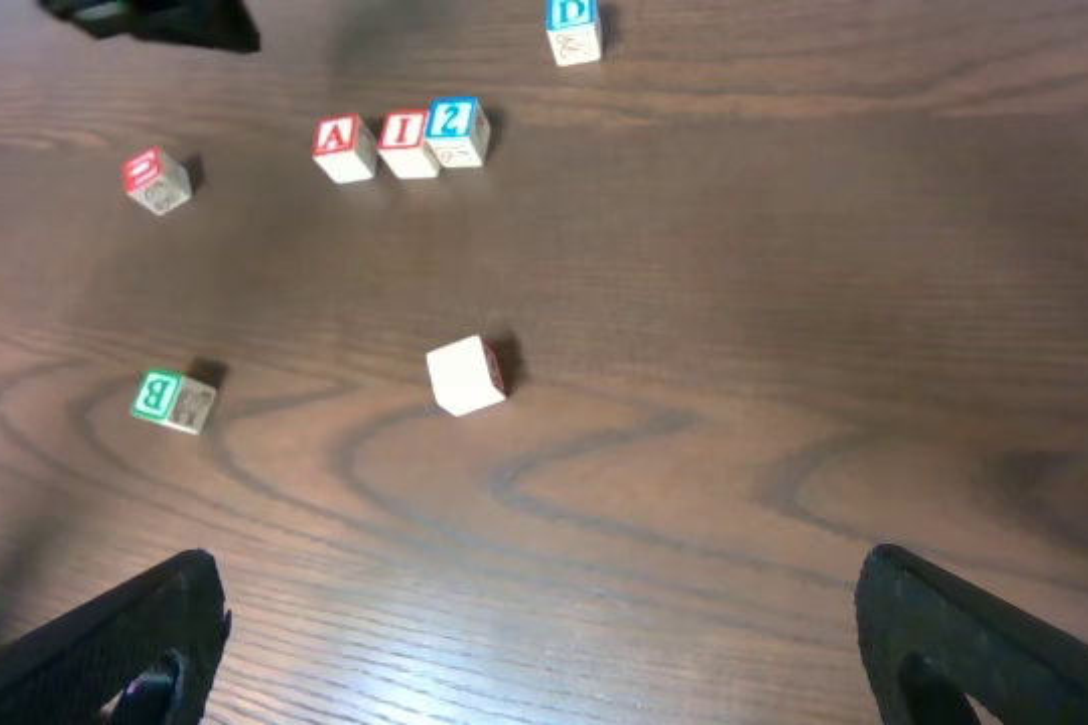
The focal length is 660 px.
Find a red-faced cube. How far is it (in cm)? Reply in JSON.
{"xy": [154, 178], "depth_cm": 45.3}
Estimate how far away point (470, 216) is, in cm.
40.8
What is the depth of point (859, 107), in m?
0.363
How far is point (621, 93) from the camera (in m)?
0.408
